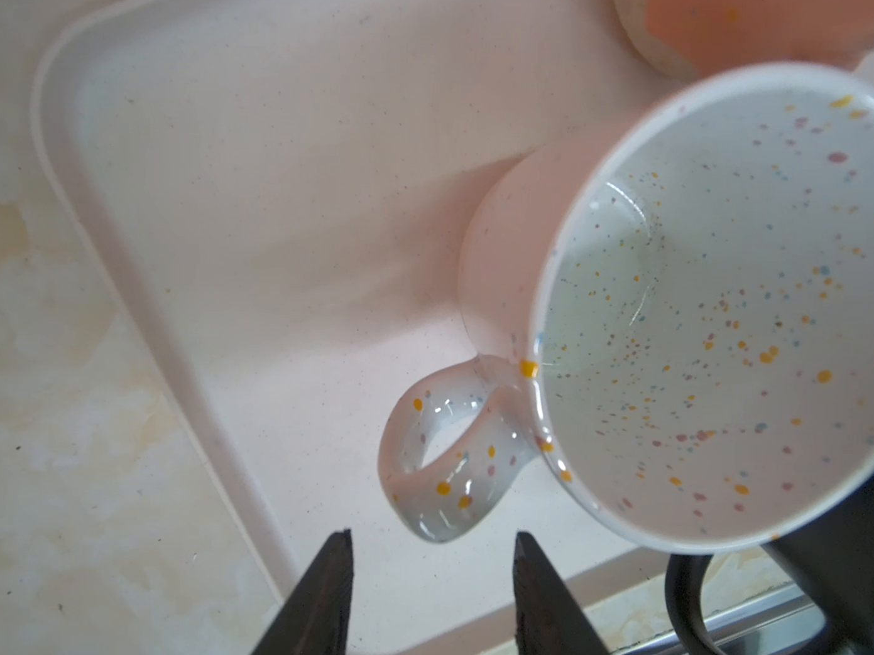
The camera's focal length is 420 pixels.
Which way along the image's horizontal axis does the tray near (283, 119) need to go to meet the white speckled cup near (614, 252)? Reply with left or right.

right

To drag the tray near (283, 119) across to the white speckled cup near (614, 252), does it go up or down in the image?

down

